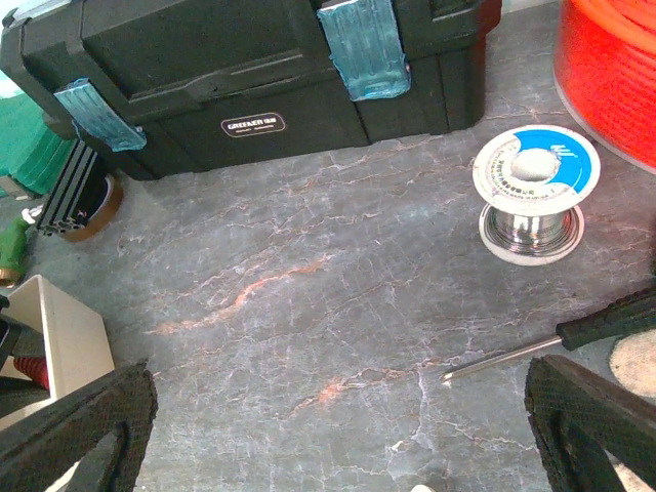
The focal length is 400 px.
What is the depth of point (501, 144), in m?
0.238
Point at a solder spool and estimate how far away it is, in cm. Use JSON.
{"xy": [536, 171], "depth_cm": 22.2}
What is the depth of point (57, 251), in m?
0.462
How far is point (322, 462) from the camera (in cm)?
24.3
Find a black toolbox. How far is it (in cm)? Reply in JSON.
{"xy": [229, 82], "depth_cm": 30.1}
